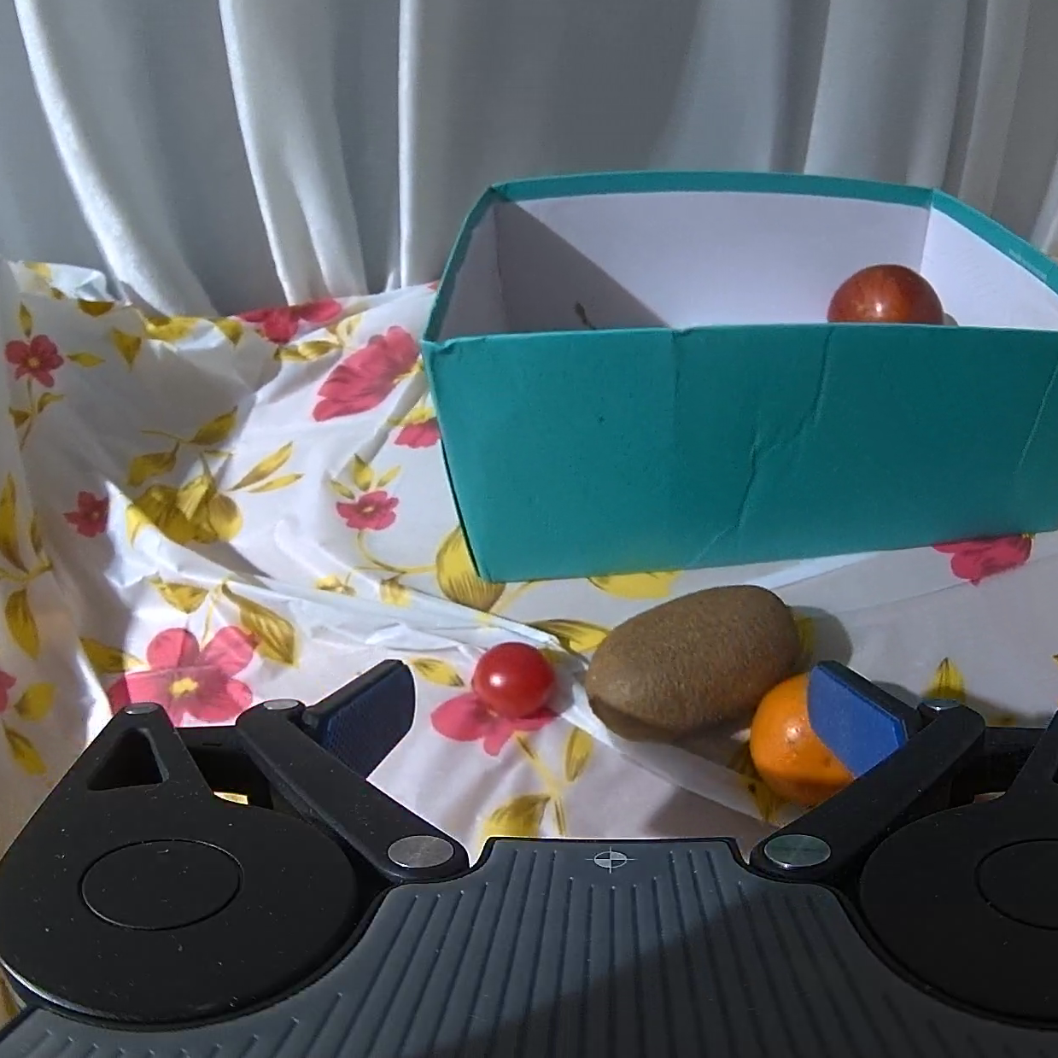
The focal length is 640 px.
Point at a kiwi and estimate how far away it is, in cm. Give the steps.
Position in the image: (698, 658)
Edges: (588, 695), (796, 629)
Apparent size = sqrt((796 - 588)^2 + (695 - 629)^2) = 218 px
True size ≈ 6.8 cm
Distance from the camera = focal length * true size / apparent size = 640 * 6.8 / 218 = 20.0 cm
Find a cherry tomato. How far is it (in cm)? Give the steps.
Position in the image: (513, 678)
Edges: (489, 649), (536, 710)
Apparent size = sqrt((536 - 489)^2 + (710 - 649)^2) = 77 px
True size ≈ 2.6 cm
Distance from the camera = focal length * true size / apparent size = 640 * 2.6 / 77 = 21.6 cm
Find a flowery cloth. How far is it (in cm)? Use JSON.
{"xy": [201, 516], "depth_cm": 28.7}
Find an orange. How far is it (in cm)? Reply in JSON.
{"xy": [793, 762], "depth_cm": 16.6}
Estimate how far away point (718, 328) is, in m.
0.183
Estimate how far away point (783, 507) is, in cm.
23.7
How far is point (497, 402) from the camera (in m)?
0.198
